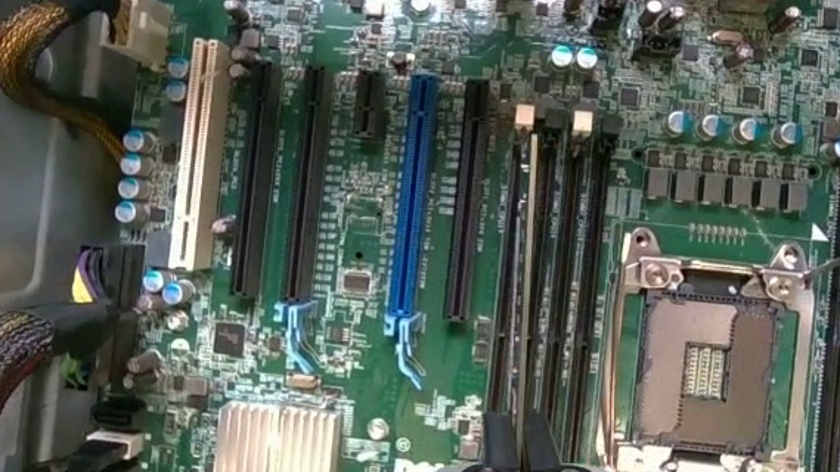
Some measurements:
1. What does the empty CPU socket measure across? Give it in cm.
4.8
